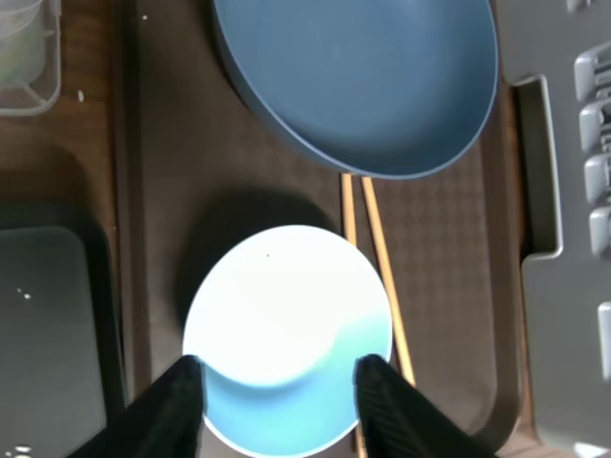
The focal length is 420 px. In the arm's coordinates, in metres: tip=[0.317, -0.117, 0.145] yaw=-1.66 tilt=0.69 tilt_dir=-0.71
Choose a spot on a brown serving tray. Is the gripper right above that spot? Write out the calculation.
Brown serving tray: at (215, 183)
Spot straight below the gripper: (159, 309)
Offset right in the picture: about 0.031 m
Offset up in the picture: about 0.074 m
Picture right, in the arm's axes = (cos(yaw), sin(yaw)) = (cos(-1.66), sin(-1.66)) = (-0.089, -0.996)
Picture up, in the arm's axes = (-sin(yaw), cos(yaw)) = (0.996, -0.089)
Move = offset right * picture right + offset up * picture up = 0.031 * (-0.089, -0.996) + 0.074 * (0.996, -0.089) = (0.071, -0.037) m
New position = tip + move = (0.317, -0.117) + (0.071, -0.037) = (0.388, -0.154) m
Distance to move = sqrt(0.071^2 + (-0.037)^2) = 0.080 m
Lined up (within 0.02 m)? 0.080 >= 0.02, so no
